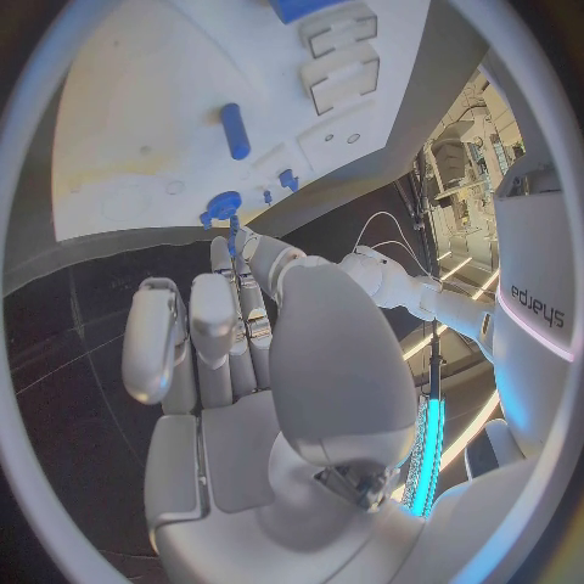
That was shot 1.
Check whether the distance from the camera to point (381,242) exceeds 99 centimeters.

nope

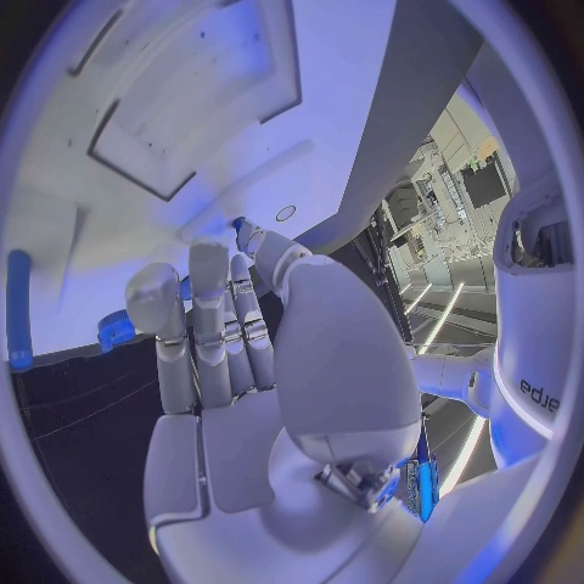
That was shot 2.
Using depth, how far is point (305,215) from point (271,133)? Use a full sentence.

The straight-line distance between point (305,215) and point (271,133) is 13.7 centimeters.

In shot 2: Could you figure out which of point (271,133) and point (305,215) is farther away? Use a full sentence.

Looking at point (271,133) and point (305,215), the one further back is point (305,215).

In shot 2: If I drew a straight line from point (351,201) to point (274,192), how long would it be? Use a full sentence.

Measured point to point, point (351,201) and point (274,192) are 17.6 centimeters apart.

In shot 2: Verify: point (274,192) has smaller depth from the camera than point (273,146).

nope

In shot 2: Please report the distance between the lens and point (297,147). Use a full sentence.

The camera sees point (297,147) at a depth of 9.6 centimeters.

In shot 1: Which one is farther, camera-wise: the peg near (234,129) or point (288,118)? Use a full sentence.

Of the peg near (234,129) and point (288,118), the more remote from the camera is point (288,118).

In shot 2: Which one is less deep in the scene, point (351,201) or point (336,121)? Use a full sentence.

When point (351,201) and point (336,121) are compared by distance to the camera, the closer is point (336,121).

